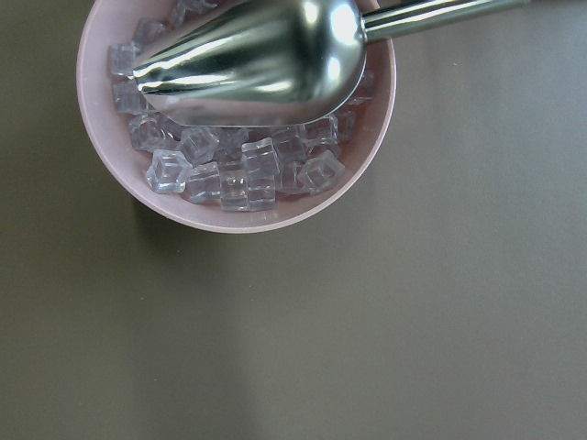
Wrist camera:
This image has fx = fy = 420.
**Question:** Estimate depth: the spot at <446, 34>.
**Answer:** Measured from the camera, the spot at <446, 34> is 36.5cm away.

**Question:** In terms of distance to the camera, which is greater: the spot at <127, 17> or the spot at <573, 29>?
**Answer:** Comparing how far the spot at <127, 17> and the spot at <573, 29> are from the camera, the farther is the spot at <573, 29>.

**Question:** Out of the spot at <73, 68> and the spot at <144, 104>, which is closer in?
**Answer:** Looking at the spot at <73, 68> and the spot at <144, 104>, the camera sits closer to the spot at <144, 104>.

**Question:** What's the range from the camera to the spot at <50, 372>?
**Answer:** From the lens, the spot at <50, 372> is about 35.0cm away.

**Question:** distance the spot at <103, 141> and the spot at <50, 372>
**Answer:** The vector from the spot at <103, 141> to the spot at <50, 372> has a length of 21.0cm.

**Question:** From this vantage point, how far off is the spot at <103, 141>?
**Answer:** The depth of the spot at <103, 141> is 26.8cm.

**Question:** What's the 3D distance the spot at <446, 34> to the spot at <73, 68>?
**Answer:** The direct distance between the spot at <446, 34> and the spot at <73, 68> works out to 31.8cm.

